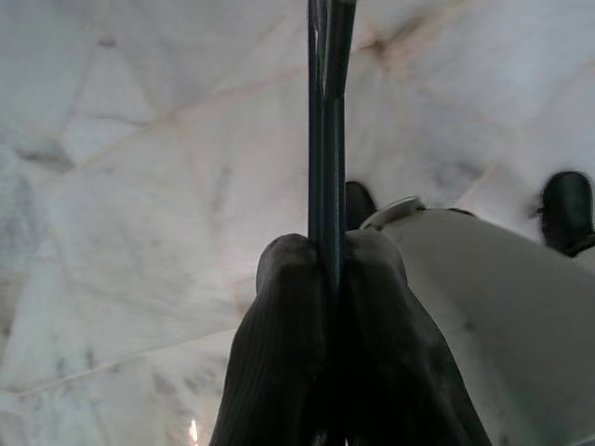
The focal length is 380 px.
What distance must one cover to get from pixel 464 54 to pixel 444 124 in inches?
4.25

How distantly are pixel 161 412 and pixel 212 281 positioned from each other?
316 mm

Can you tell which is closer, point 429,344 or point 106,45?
point 429,344

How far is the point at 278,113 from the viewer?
0.623 metres

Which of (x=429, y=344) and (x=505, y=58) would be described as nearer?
(x=429, y=344)

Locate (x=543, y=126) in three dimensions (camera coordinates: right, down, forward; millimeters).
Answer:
(369, -147, 571)

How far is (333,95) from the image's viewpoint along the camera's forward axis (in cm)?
7.6

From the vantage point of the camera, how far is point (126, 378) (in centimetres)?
77.5

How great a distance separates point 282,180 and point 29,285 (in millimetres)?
605

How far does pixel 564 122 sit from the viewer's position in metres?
0.566

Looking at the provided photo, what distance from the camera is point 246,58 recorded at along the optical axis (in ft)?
2.027

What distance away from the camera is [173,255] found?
0.695 meters

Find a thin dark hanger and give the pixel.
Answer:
[323, 112]

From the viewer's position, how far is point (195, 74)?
63.6cm

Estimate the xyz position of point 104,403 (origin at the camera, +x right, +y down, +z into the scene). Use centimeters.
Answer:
(-41.8, 38.6, 79.9)

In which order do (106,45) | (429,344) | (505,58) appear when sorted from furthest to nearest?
(106,45) > (505,58) > (429,344)

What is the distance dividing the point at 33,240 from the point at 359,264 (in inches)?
35.32

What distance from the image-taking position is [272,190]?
64.4 cm
